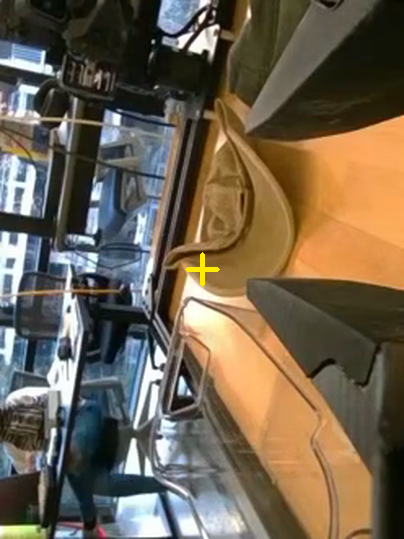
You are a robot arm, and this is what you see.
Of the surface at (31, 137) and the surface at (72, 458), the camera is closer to the surface at (31, 137).
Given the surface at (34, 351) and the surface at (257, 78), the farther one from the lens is the surface at (34, 351).
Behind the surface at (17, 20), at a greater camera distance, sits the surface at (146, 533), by 8ft.
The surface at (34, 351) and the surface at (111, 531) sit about 4ft from each other.
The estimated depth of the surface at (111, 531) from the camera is 10ft.
